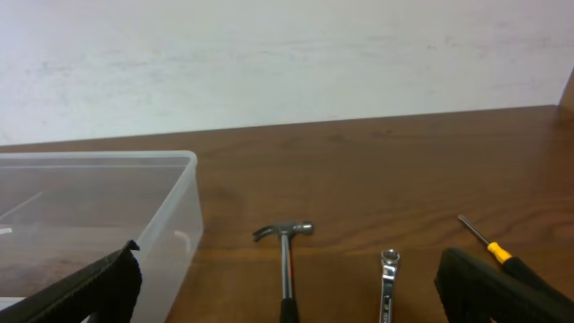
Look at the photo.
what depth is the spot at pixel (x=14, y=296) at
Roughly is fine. ~305 millimetres
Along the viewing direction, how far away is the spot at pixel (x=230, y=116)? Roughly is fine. ~604 millimetres
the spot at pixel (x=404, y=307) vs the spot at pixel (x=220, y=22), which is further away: the spot at pixel (x=220, y=22)
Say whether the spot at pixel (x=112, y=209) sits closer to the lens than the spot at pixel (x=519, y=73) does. yes
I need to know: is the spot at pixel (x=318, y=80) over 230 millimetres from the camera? yes
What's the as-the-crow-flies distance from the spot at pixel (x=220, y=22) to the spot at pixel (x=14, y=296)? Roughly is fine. ~449 millimetres
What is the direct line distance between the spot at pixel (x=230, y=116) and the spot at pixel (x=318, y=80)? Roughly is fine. ~182 millimetres
